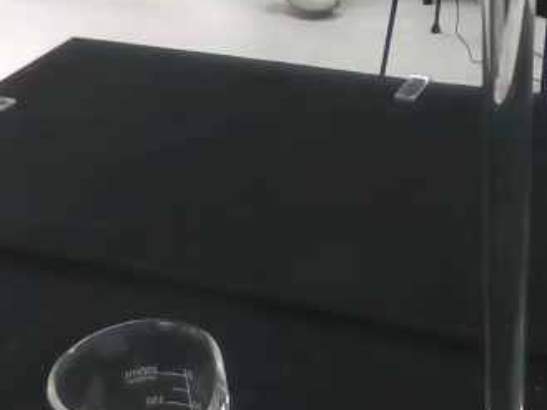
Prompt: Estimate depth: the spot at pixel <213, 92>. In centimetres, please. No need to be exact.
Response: 88 centimetres

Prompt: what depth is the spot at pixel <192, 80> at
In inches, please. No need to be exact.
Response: 36 inches

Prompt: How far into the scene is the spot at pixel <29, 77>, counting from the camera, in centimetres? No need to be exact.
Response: 93 centimetres

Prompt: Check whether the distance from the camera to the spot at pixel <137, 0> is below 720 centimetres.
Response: yes

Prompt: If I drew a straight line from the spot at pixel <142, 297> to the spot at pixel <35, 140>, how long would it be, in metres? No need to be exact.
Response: 0.25 metres

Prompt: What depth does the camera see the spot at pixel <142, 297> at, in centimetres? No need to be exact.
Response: 62 centimetres

